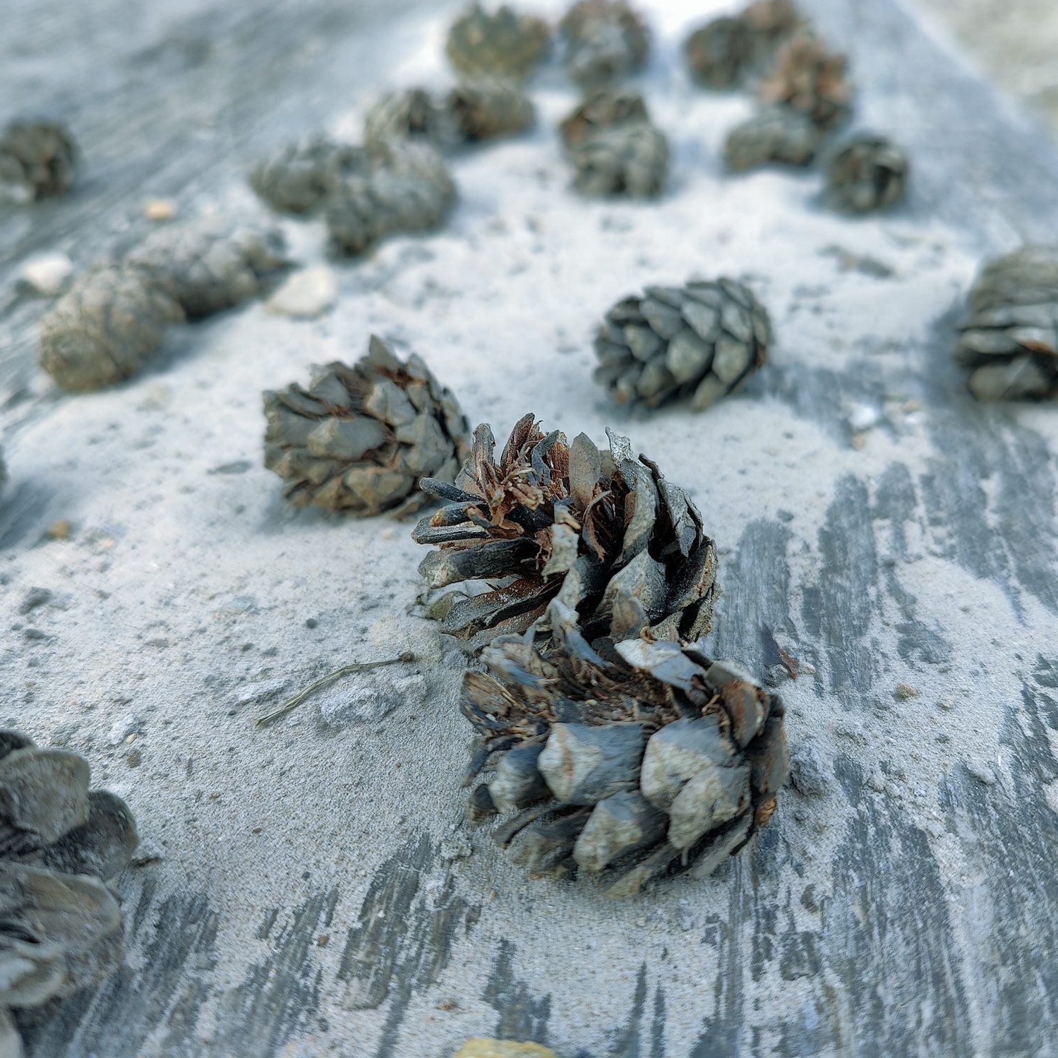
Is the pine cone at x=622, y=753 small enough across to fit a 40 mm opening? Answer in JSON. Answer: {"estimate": true}
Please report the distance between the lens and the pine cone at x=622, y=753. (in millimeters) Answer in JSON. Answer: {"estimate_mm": 103}
